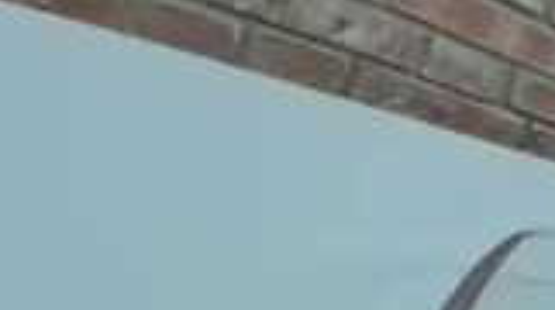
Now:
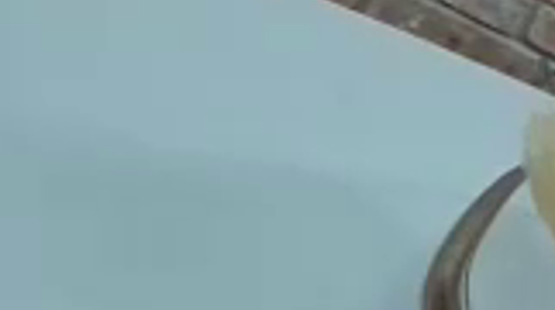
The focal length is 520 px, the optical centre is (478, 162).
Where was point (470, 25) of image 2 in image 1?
[453, 97]
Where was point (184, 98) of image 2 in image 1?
[186, 205]
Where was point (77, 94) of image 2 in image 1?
[87, 211]
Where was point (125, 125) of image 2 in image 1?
[134, 237]
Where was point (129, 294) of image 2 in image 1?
out of view
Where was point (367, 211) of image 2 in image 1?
[365, 298]
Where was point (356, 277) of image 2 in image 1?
out of view
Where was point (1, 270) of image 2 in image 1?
out of view
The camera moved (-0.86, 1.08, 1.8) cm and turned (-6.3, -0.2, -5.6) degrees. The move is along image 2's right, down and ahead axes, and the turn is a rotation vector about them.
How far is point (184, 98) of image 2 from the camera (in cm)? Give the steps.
In image 1: (186, 205)
Lens distortion: too large to triangulate
Depth by eye ~ 23.1 cm
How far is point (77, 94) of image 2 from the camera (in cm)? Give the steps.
In image 1: (87, 211)
Lens distortion: too large to triangulate
Depth by eye ~ 19.0 cm
